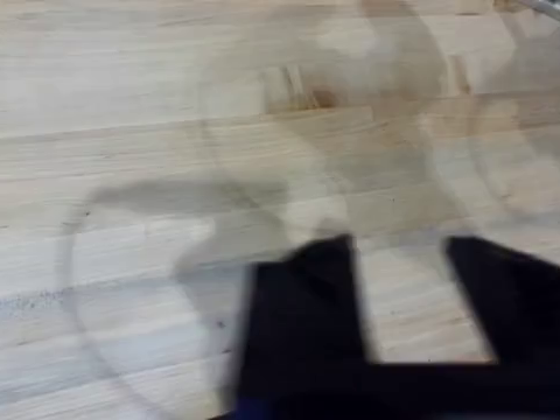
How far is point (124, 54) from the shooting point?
40.5 cm

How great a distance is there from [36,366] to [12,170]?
17.5cm

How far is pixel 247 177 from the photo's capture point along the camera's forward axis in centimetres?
42.5

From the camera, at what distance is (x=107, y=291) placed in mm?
400

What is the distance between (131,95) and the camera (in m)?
0.405

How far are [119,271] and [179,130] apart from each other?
0.471 feet

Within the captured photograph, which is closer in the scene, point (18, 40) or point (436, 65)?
point (18, 40)

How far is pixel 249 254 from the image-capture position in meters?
0.425

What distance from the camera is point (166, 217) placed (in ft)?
1.346

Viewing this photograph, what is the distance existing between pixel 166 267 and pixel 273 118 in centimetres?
18.0

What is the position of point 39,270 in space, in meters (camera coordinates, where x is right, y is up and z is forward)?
(-0.214, -0.054, 0.390)

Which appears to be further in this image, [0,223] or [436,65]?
[436,65]

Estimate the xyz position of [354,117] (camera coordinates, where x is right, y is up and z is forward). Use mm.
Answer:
(79, 98, 446)

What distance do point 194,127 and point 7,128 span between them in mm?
159

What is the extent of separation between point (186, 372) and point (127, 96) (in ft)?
0.878

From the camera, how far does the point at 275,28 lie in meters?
0.432

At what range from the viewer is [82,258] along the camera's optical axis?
1.301 ft

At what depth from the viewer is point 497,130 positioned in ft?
1.572

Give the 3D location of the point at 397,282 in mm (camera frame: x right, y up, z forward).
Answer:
(127, -79, 454)

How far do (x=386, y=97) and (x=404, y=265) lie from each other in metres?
0.183

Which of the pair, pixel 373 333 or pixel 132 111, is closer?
pixel 132 111
